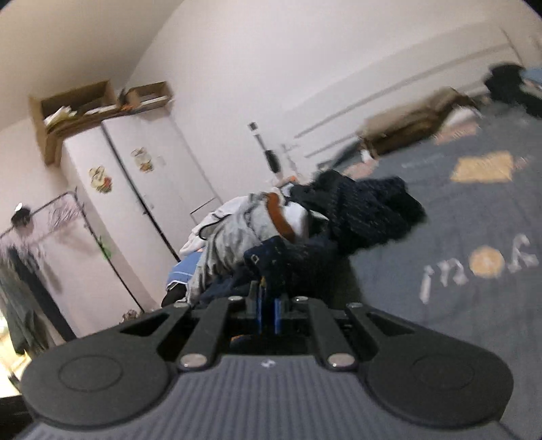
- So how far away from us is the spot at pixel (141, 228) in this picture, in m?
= 1.89
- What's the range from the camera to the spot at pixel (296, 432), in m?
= 0.03
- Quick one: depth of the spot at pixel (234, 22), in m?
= 1.51
